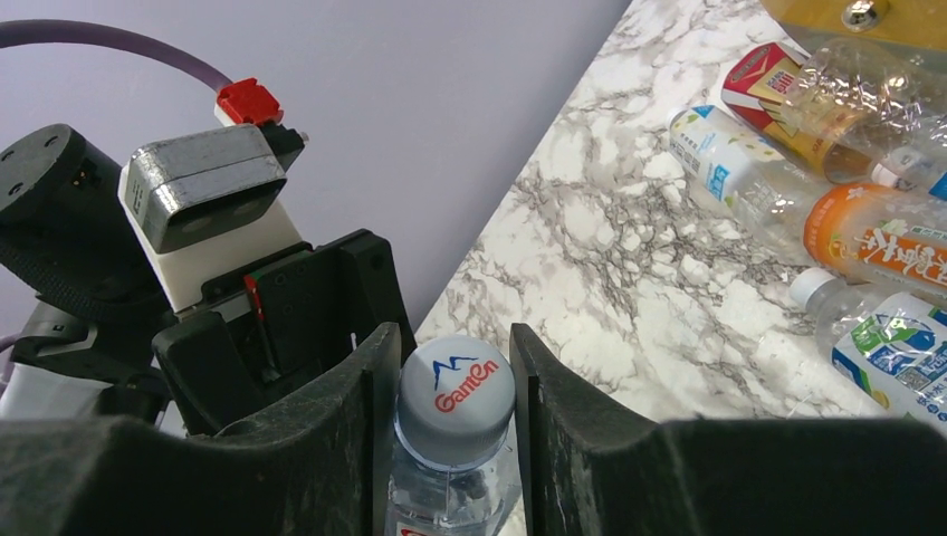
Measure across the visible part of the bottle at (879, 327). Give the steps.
Physical size: about 6.1 cm
Edges: (858, 386), (893, 292)
Size in pixels = sqrt((893 - 858)^2 + (386 - 292)^2) = 100 px
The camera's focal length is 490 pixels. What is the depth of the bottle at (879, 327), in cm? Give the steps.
Depth = focal length * physical size / size in pixels = 490 * 6.1 / 100 = 29.9 cm
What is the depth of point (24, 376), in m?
0.294
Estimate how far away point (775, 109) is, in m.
0.405
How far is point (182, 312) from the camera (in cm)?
18.3
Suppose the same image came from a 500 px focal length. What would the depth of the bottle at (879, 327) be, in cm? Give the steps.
Depth = focal length * physical size / size in pixels = 500 * 6.1 / 100 = 30.5 cm
